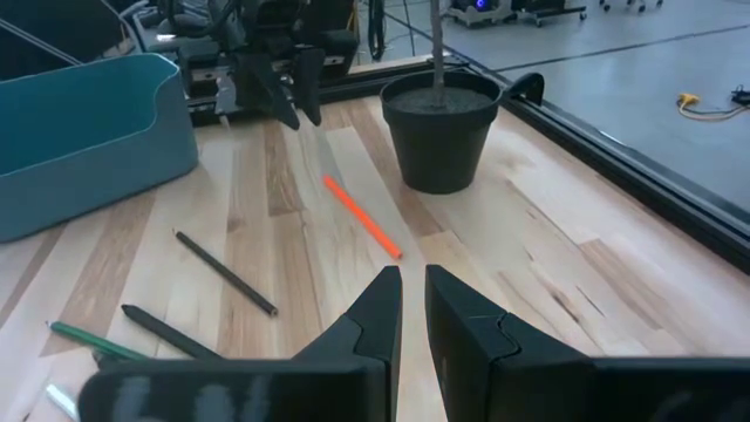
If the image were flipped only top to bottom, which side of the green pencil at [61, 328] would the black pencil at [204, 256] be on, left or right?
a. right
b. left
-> a
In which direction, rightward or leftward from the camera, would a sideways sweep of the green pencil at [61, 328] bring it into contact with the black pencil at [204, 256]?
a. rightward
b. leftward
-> a
